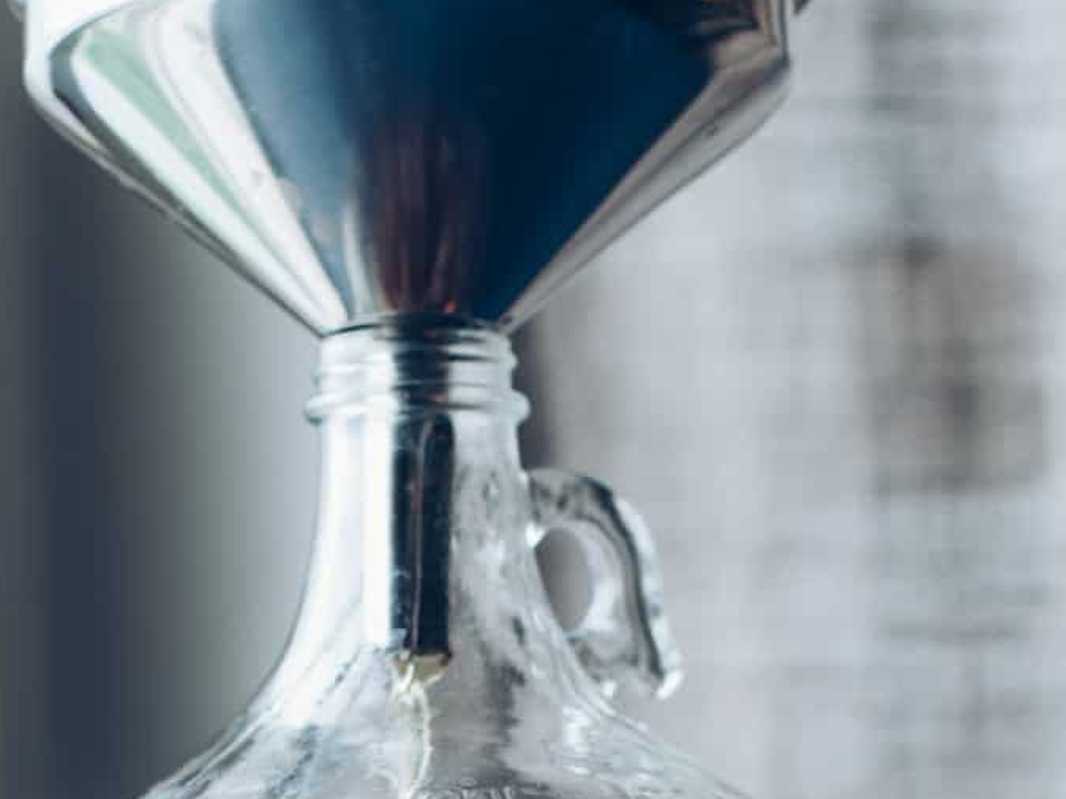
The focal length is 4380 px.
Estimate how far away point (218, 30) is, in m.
0.74
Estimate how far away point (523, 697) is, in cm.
79.4
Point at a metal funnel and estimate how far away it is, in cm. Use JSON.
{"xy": [411, 63], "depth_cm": 73.8}
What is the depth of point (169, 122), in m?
0.77
